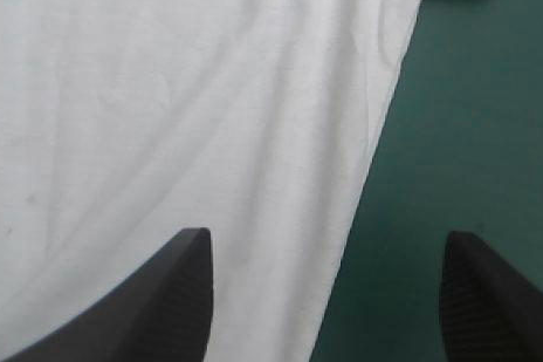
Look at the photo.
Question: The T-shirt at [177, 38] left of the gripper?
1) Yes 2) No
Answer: 1

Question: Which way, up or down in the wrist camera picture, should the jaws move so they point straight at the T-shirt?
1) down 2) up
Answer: 2

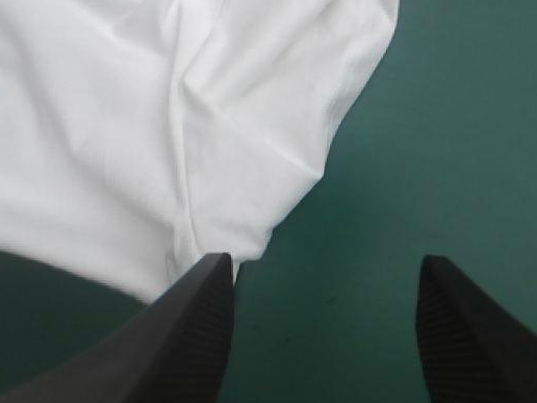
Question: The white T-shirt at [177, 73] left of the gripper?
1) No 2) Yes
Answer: 2

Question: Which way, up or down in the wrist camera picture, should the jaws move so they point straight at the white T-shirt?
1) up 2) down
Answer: 1

